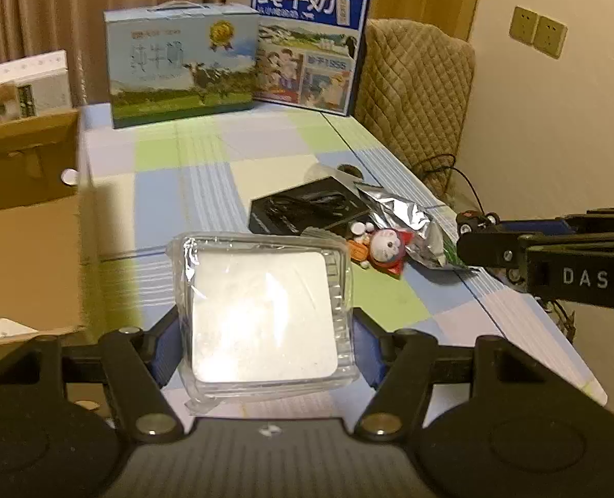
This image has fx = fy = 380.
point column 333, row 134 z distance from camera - 0.703 m
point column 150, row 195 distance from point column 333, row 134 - 0.368 m
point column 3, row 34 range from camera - 0.954 m
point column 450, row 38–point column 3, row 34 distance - 1.582 m
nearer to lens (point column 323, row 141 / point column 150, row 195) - point column 150, row 195
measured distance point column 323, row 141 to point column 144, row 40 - 0.363 m
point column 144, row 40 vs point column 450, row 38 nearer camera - point column 144, row 40
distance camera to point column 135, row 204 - 0.474 m
